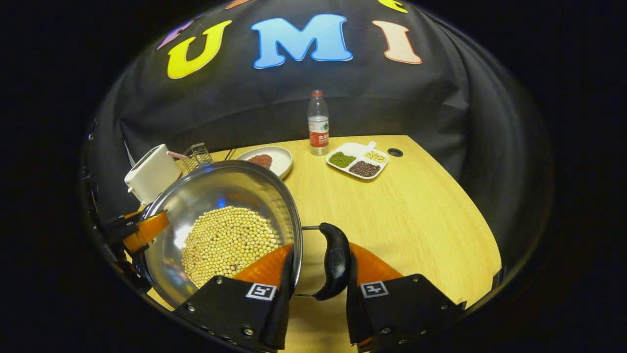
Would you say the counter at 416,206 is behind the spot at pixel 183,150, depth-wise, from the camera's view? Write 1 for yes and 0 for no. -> 0
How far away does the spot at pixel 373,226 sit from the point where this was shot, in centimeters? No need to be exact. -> 28
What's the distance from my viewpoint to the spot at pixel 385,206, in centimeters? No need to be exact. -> 31
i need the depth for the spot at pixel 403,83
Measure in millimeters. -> 411
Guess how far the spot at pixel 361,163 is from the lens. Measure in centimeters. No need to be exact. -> 42
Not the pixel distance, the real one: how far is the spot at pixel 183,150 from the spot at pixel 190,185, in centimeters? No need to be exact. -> 56
